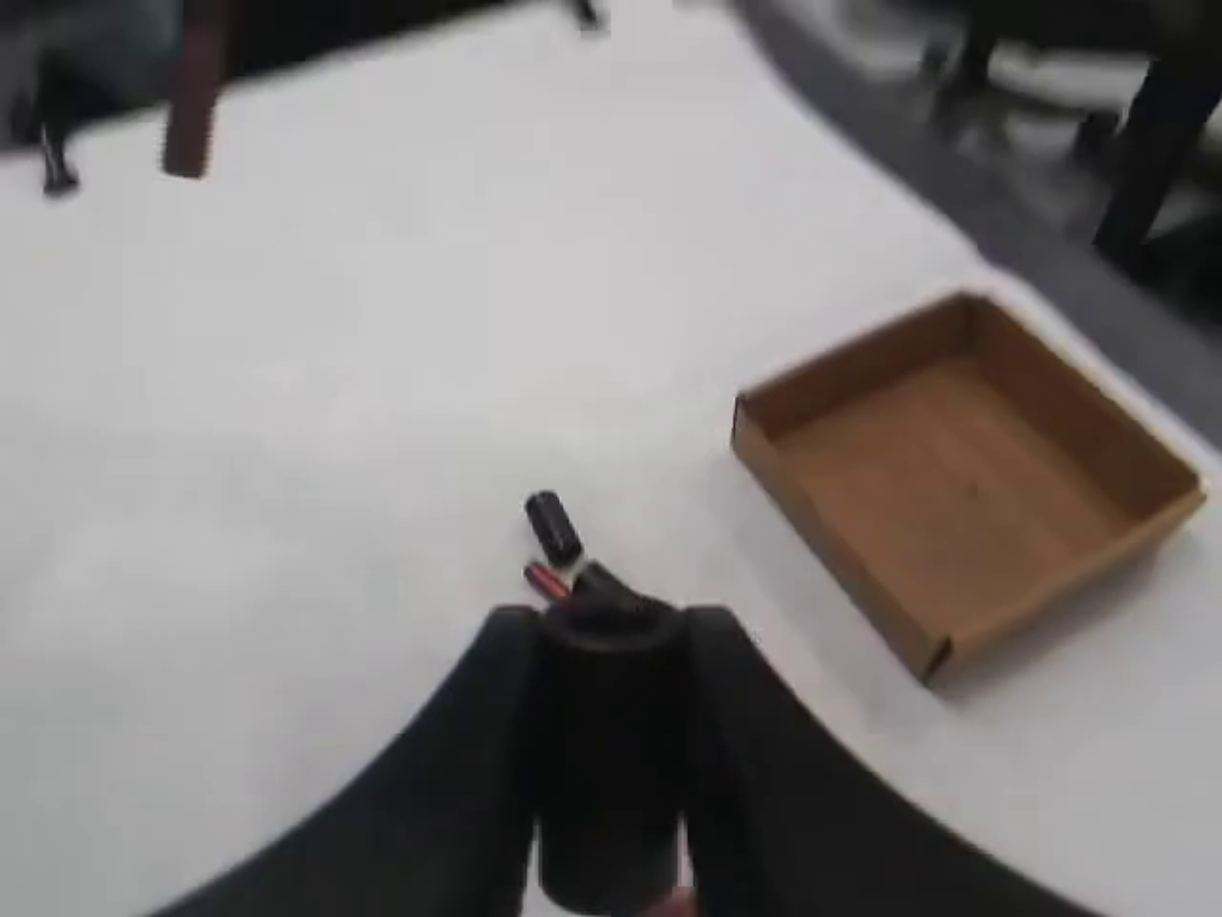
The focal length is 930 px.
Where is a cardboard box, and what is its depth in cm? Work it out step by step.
Position in the image: (965, 478)
Edges: (866, 336), (1067, 589)
Span in the image = √((1067 − 866)² + (589 − 336)²) = 323 px
Real span ≈ 15.6 cm
Distance = focal length × real span ÷ span in the image = 930 × 15.6 ÷ 323 = 44.9 cm
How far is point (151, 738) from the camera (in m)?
0.399
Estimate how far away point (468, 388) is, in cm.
52.4
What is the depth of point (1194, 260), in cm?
154.4
